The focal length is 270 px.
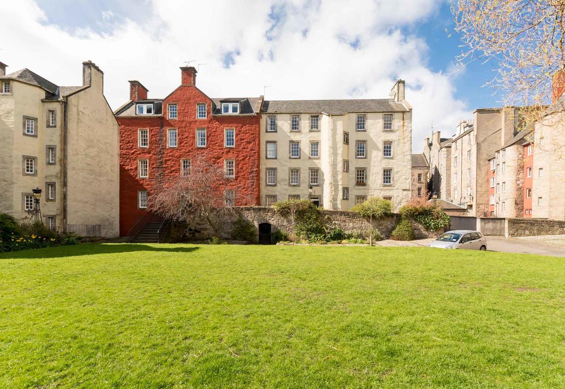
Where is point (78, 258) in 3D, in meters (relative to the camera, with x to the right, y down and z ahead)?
(-8.71, 2.72, 11.66)

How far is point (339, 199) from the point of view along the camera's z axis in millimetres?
29766

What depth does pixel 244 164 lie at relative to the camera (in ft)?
96.1

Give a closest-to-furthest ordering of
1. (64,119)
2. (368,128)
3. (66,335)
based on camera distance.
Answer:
1. (66,335)
2. (64,119)
3. (368,128)

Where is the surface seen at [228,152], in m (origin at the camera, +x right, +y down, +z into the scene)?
(-5.81, -4.46, 29.30)

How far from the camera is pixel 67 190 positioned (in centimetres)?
2194

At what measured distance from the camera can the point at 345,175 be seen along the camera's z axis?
30.2 metres

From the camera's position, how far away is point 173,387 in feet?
11.8

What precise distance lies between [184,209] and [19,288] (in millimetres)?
15310

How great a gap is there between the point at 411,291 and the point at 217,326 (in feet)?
17.3

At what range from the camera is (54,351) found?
4289mm

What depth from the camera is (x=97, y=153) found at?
25156mm

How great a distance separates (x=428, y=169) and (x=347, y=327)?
5681cm

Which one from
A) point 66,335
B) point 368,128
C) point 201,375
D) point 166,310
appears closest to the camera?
point 201,375

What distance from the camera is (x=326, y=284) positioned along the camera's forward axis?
8.13 m

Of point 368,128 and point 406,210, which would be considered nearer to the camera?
point 406,210

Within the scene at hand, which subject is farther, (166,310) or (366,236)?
(366,236)

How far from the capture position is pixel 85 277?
332 inches

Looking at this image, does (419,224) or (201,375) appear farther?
(419,224)

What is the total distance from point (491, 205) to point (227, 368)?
47.0 m

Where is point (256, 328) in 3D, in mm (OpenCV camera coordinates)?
(-494, 2524, 5129)

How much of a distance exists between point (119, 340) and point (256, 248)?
38.9ft

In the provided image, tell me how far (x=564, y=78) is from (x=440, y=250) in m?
11.0
